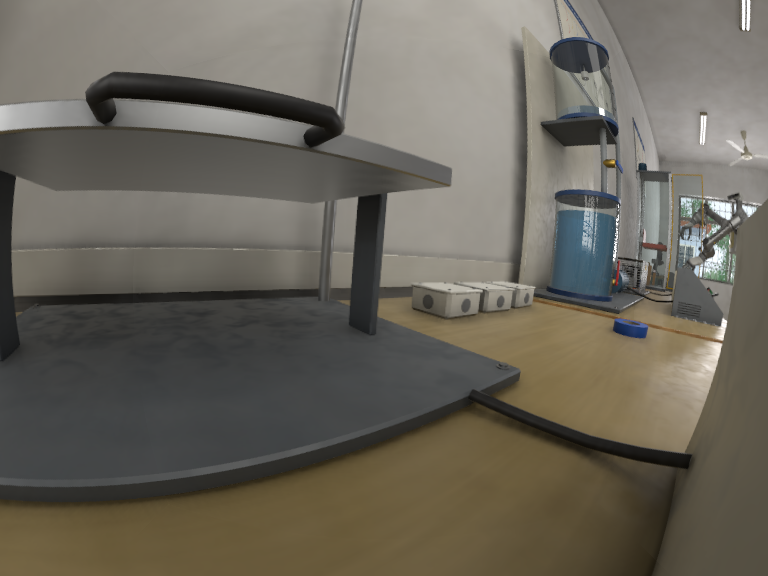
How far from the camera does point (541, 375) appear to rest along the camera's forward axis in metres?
0.252

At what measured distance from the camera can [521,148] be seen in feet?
2.747

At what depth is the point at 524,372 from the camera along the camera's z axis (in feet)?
0.848

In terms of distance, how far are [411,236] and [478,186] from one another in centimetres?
25.3

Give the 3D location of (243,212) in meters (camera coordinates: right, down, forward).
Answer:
(-0.201, -0.108, 0.418)

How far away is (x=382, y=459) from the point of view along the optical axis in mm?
137

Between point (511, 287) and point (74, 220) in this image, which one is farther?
point (511, 287)

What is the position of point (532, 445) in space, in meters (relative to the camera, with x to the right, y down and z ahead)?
(0.082, 0.087, 0.148)

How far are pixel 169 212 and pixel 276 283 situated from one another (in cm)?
18.9

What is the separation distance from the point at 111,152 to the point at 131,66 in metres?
0.342

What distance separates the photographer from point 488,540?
0.284ft

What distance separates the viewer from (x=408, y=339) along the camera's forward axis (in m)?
0.300

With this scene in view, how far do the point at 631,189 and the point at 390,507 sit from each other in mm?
3149

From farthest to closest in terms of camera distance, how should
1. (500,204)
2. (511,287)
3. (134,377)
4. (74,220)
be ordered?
(500,204) > (511,287) > (74,220) > (134,377)

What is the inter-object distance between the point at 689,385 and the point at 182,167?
1.551 feet

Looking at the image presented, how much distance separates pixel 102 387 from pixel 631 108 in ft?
12.966

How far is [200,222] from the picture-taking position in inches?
15.05

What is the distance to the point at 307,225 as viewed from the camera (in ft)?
1.588

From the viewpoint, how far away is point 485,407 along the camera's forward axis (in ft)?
0.639

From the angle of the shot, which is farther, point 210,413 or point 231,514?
point 210,413

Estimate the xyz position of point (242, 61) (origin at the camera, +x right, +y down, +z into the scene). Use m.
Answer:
(-0.212, -0.340, 0.362)

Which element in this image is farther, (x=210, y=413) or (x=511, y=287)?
(x=511, y=287)

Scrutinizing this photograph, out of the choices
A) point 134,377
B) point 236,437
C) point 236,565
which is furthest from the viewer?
point 134,377
